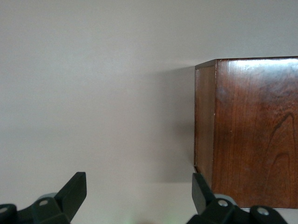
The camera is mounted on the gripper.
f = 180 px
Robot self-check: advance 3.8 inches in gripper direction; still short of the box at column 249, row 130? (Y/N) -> Y
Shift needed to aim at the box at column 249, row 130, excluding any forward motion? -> right by 9 inches, up by 0 inches
